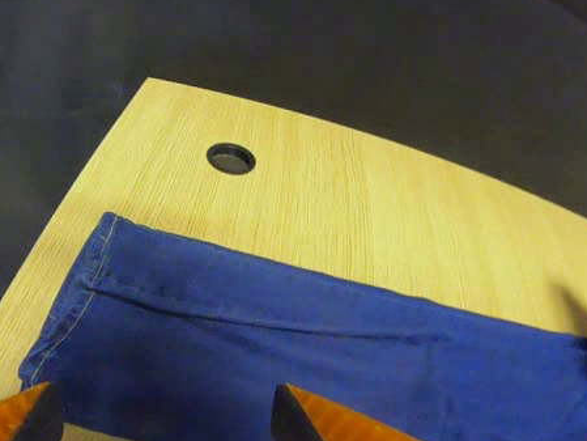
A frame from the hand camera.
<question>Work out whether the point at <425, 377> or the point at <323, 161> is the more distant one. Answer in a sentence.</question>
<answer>The point at <323, 161> sits farther back.</answer>
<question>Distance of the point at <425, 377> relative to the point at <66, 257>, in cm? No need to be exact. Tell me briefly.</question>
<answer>33 centimetres</answer>
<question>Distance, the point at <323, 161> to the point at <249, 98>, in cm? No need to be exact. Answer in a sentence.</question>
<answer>I'd say 17 centimetres.</answer>
